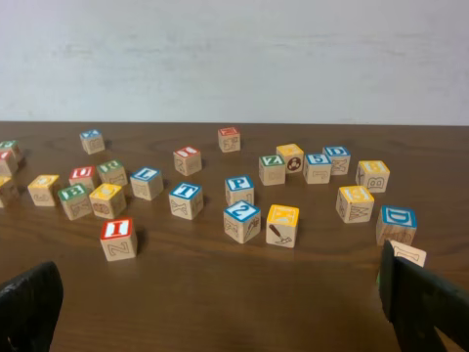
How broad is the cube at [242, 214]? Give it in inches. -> 1.5 inches.
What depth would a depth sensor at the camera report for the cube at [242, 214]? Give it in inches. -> 13.2 inches.
